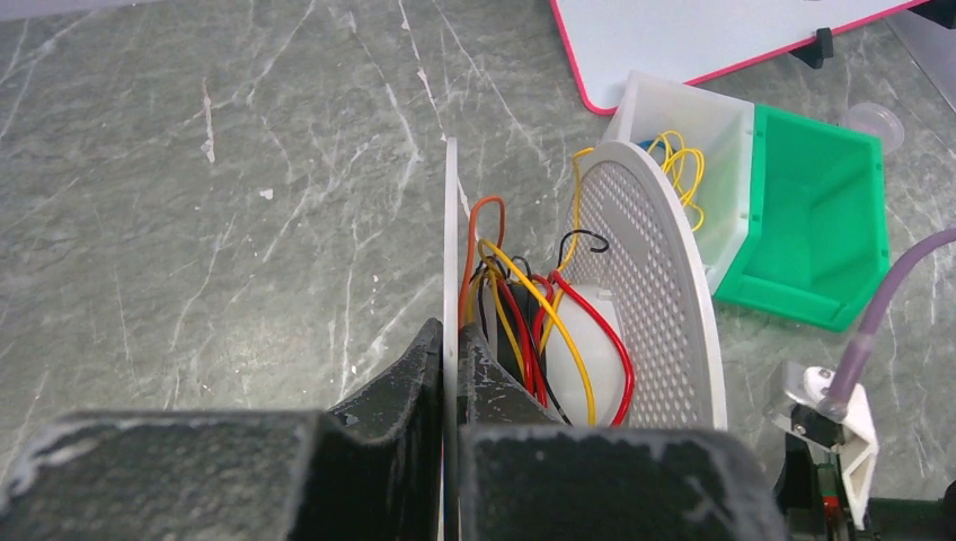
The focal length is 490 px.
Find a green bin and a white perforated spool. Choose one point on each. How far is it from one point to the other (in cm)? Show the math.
Green bin: at (807, 269), depth ≈ 47.8 cm
White perforated spool: at (648, 269), depth ≈ 15.4 cm
Gap in the image plane ≈ 27.4 cm
Depth gap = 47.8 - 15.4 = 32.4 cm
Straight-line distance = sqrt(gap in the image plane^2 + depth gap^2) = sqrt(27.4^2 + 32.4^2) = 42.4 cm
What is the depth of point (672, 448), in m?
0.03
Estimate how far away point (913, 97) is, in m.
0.58
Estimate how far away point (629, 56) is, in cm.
51.6
